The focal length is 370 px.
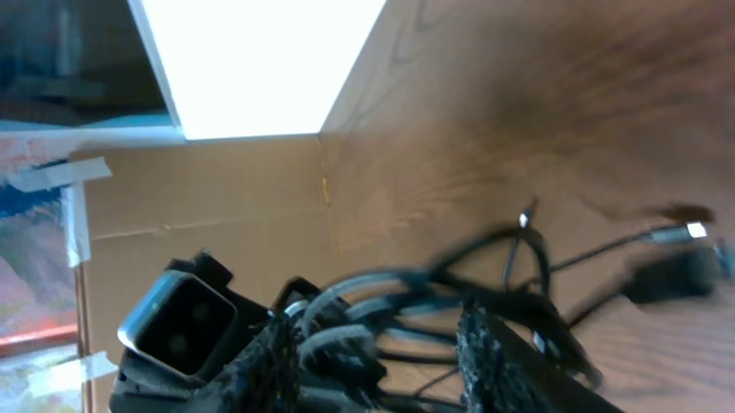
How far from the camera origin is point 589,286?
1.004ft

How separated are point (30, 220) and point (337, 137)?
713mm

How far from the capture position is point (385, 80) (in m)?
0.622

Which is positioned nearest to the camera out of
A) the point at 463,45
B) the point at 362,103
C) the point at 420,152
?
the point at 463,45

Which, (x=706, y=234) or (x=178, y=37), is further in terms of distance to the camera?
(x=178, y=37)

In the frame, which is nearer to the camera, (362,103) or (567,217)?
(567,217)

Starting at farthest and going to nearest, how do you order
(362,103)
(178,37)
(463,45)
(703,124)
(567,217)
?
1. (362,103)
2. (178,37)
3. (463,45)
4. (567,217)
5. (703,124)

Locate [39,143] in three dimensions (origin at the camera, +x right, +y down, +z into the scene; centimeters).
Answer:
(-76.2, -14.3, 86.6)

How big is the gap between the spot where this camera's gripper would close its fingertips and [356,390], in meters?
0.067

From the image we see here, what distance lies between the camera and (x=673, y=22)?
0.753 ft

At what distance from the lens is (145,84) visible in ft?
3.152

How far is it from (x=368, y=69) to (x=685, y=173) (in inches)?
21.18

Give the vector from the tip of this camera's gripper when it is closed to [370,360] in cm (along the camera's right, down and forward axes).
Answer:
(0.3, 3.0, 5.9)

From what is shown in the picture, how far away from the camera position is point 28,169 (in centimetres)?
84.7

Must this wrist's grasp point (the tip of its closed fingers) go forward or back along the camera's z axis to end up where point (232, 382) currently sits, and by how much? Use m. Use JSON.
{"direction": "back", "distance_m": 0.031}

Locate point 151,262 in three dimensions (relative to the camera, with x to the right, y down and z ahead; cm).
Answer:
(-50.3, 13.5, 87.4)

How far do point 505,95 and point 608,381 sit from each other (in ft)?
0.880

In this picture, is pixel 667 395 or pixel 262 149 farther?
pixel 262 149

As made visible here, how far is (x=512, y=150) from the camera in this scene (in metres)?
0.370

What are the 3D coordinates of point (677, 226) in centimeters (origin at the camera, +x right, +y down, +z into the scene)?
(20.4, 1.4, 24.1)

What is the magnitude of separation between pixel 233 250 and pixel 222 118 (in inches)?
12.95

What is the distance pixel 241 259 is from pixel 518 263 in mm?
731

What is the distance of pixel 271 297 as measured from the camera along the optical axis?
93.8cm

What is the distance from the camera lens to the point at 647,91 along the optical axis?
9.76 inches

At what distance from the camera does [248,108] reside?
884 mm

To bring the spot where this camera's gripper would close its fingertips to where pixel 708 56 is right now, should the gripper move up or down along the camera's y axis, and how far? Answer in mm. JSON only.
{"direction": "up", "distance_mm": 121}

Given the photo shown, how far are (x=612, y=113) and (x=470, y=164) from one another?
17.6 centimetres
